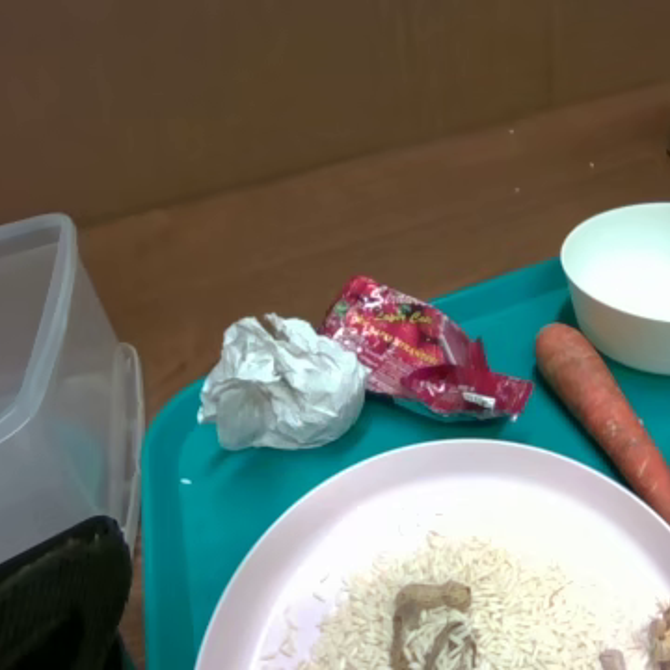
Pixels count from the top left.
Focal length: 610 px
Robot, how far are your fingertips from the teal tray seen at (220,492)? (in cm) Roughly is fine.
23
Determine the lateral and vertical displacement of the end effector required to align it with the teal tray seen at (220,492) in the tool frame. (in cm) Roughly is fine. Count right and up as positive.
[-10, -13]
